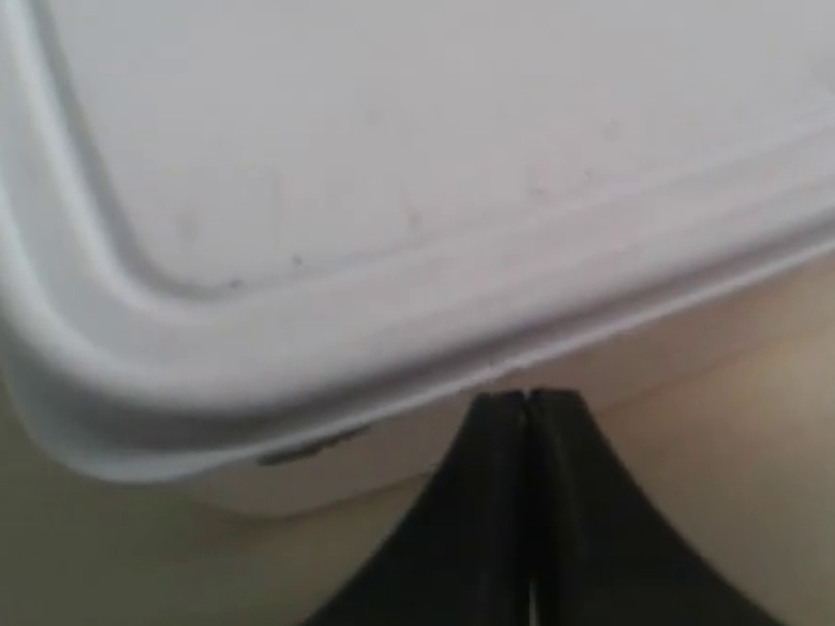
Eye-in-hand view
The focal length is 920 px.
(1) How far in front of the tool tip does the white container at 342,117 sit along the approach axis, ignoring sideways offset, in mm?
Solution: 7
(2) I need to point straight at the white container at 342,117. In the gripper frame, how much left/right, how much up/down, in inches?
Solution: left by 0.9, up by 1.7
